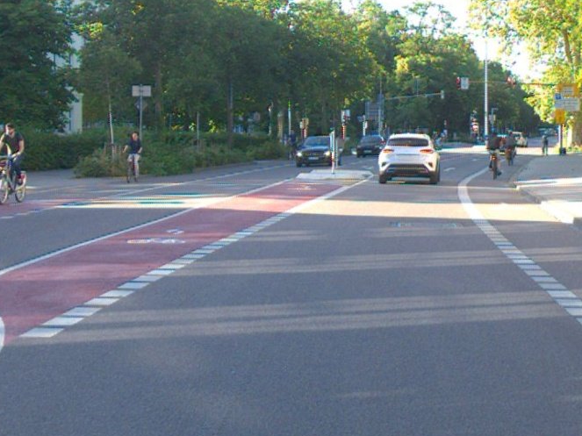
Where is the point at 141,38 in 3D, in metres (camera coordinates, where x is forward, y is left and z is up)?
(59.46, 6.24, 7.18)

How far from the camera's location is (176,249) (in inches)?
741

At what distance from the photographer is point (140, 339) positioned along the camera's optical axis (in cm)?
1067

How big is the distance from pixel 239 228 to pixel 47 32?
1751 inches

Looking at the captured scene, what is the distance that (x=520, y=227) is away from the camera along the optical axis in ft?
76.6

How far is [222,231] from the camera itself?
22402 mm

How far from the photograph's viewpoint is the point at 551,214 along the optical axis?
87.7 ft

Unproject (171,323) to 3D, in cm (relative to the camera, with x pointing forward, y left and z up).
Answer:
(1168, 97, -81)

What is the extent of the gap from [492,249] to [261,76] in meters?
59.6

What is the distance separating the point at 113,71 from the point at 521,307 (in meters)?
43.0

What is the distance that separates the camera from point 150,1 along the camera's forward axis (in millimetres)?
60834

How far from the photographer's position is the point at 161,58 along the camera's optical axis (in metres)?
60.4

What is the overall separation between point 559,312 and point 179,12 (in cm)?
5231

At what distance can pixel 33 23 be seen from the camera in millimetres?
64978

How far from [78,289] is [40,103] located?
52.9 meters

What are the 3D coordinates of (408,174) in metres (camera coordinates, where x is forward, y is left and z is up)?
(42.92, -3.58, 1.27)

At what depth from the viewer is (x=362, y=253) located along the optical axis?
18392 mm
